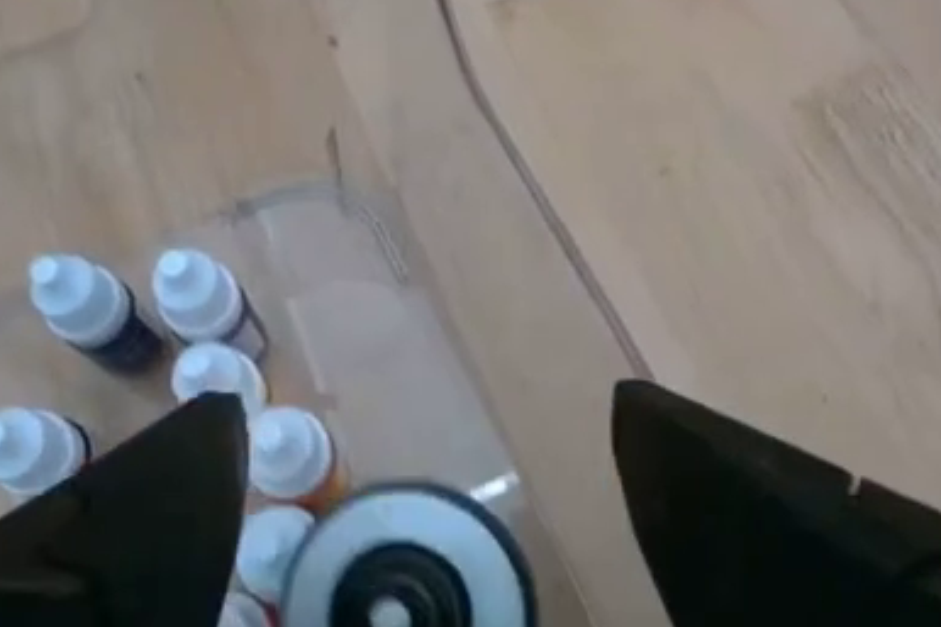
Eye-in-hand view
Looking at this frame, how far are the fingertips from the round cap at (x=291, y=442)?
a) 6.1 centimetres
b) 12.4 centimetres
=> a
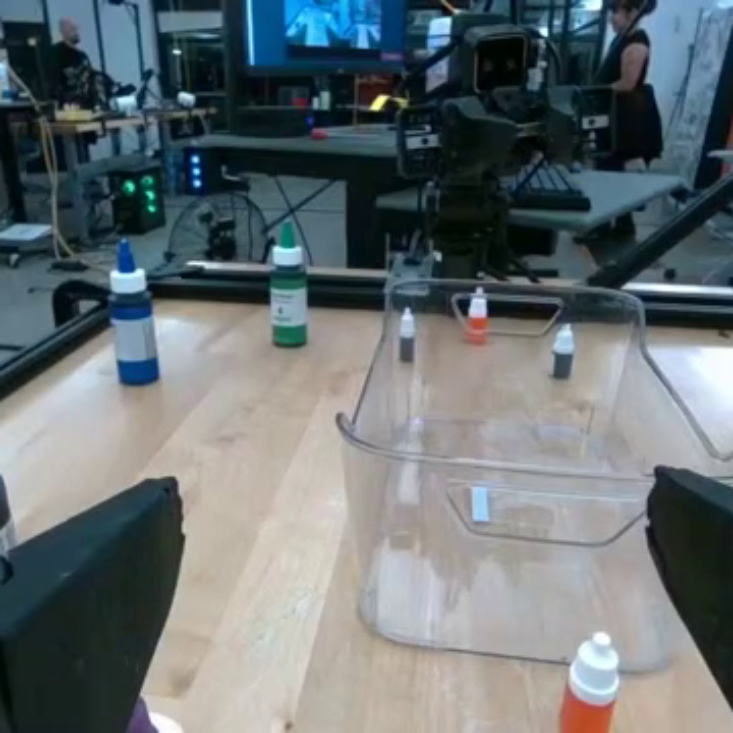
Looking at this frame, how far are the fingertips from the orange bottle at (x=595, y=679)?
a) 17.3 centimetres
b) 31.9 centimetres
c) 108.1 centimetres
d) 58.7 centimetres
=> a
